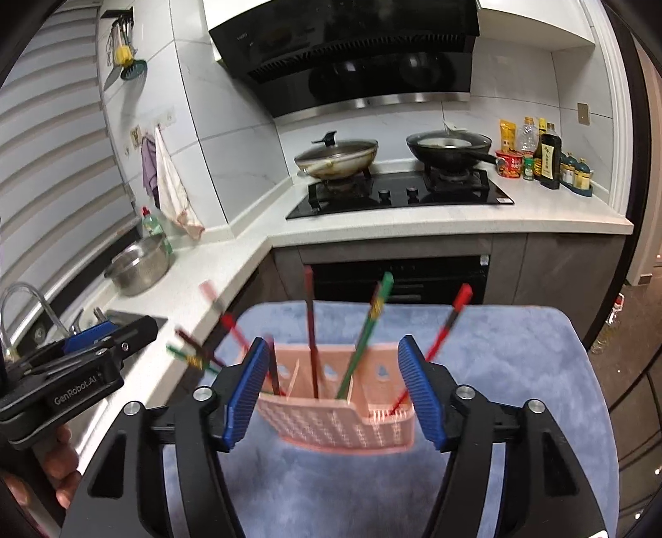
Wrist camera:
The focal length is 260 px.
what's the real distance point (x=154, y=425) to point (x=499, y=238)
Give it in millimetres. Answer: 800
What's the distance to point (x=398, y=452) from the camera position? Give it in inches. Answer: 10
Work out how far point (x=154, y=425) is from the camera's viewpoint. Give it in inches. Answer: 2
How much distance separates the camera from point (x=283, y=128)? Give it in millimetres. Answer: 1132
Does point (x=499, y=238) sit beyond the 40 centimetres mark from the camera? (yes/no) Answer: yes
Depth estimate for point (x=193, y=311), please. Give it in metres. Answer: 0.53
